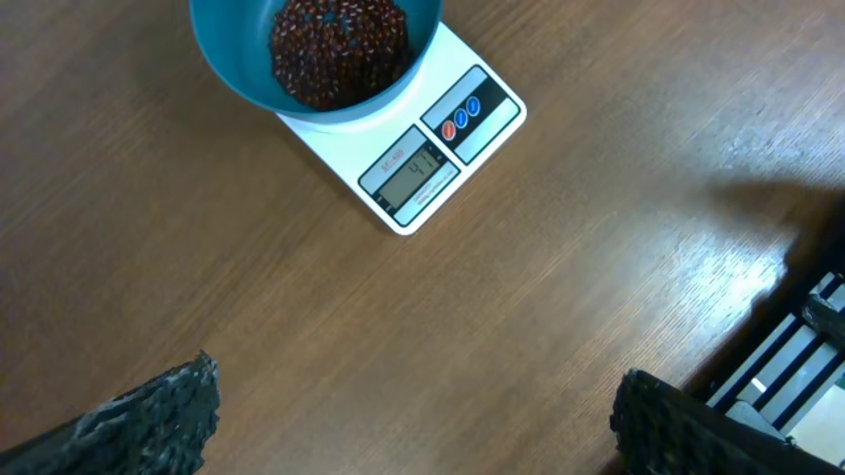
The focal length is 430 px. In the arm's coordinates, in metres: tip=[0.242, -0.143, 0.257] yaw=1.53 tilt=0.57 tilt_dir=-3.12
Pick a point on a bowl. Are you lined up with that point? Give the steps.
Bowl: pixel (226, 60)
Going straight down, the gripper lands at: (434, 314)
Offset right in the image ~ -0.143 m
Offset up in the image ~ 0.175 m
Image right, in the arm's axes = (cos(yaw), sin(yaw)) = (cos(1.53), sin(1.53)) = (0.041, 0.999)
Image up, in the arm's axes = (-sin(yaw), cos(yaw)) = (-0.999, 0.041)
Move = offset right * image right + offset up * image up = -0.143 * (0.041, 0.999) + 0.175 * (-0.999, 0.041) = (-0.181, -0.136) m
New position = tip + move = (0.242, -0.143) + (-0.181, -0.136) = (0.061, -0.279) m
Distance to move = sqrt((-0.181)**2 + (-0.136)**2) = 0.226 m
Lined up (within 0.02 m)? 0.226 >= 0.02, so no
